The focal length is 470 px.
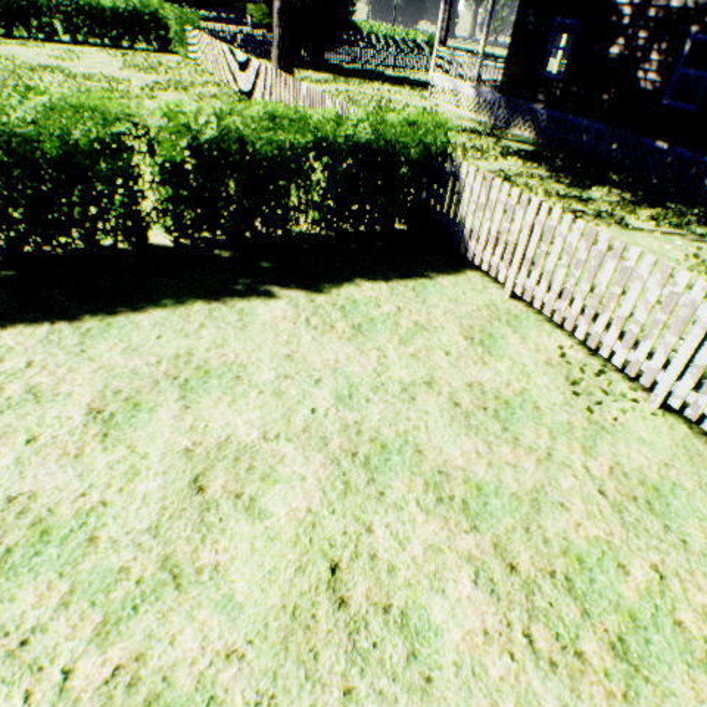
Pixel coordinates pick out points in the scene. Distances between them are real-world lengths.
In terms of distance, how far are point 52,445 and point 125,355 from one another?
1.25 meters

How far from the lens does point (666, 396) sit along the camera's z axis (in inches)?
188

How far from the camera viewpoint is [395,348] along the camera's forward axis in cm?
540

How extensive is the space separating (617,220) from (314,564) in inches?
415

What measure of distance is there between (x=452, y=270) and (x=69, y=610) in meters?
6.23

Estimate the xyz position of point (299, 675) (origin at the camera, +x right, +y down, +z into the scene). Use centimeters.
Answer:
(-30, 183, 258)

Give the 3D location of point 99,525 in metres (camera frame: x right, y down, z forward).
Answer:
(-1.73, 1.19, 3.29)

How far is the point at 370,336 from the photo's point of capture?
5.56 metres

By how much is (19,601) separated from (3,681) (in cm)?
45

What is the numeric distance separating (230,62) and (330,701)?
2009 centimetres

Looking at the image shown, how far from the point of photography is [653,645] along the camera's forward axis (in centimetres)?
281

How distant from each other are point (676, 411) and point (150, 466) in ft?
17.1

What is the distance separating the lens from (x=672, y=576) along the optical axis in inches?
127

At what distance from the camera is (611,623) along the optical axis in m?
2.91

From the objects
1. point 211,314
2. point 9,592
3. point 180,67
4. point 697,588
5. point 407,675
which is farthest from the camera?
point 180,67

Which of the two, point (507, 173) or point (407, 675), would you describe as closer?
point (407, 675)

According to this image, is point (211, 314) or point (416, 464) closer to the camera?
point (416, 464)

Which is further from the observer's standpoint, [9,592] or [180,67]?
[180,67]

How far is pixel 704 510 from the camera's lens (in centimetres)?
376

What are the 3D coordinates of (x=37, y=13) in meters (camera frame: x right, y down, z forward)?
(-14.38, -15.49, 23.81)

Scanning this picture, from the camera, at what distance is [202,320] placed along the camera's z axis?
553cm

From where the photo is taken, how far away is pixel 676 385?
15.2 feet

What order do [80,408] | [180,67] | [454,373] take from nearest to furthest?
[80,408] < [454,373] < [180,67]
